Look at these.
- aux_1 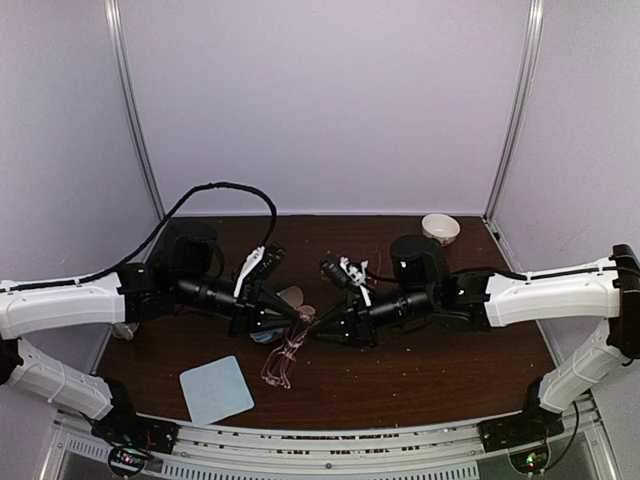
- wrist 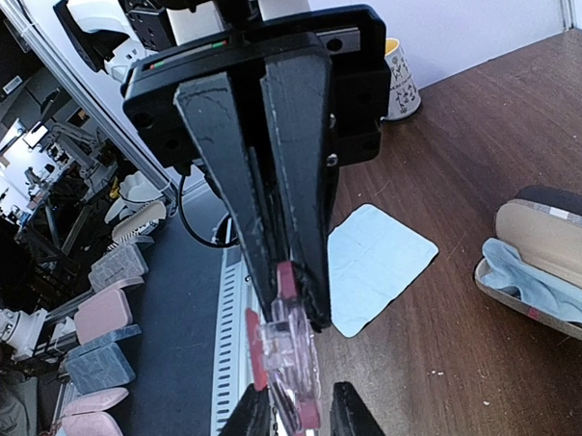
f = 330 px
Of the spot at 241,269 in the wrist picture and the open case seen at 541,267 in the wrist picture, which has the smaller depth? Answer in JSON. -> {"answer": "open case seen at 541,267 in the wrist picture"}
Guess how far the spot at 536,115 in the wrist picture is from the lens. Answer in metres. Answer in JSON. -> {"answer_m": 0.361}
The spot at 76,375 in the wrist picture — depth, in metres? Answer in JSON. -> {"answer_m": 0.436}
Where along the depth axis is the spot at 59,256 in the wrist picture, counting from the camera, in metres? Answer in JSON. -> {"answer_m": 2.843}
